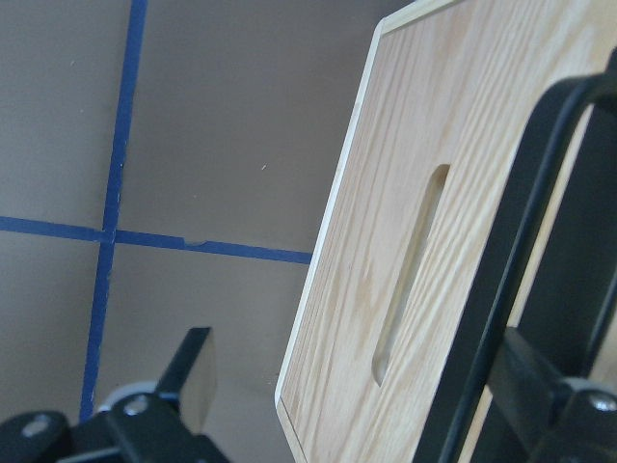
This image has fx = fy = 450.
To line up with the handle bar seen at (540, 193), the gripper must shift right.
